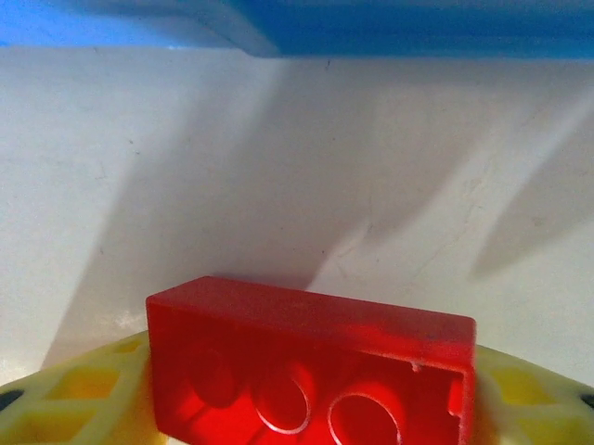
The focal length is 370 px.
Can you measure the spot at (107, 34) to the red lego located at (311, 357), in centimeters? Looks like 7.7 cm.
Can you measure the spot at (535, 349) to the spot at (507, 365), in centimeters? Looks like 3.4 cm.
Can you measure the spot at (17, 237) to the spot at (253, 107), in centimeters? Looks like 7.2 cm.
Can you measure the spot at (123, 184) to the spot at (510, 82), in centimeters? Looks like 9.3 cm.
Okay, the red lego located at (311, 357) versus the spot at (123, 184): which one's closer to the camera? Closer: the red lego located at (311, 357)
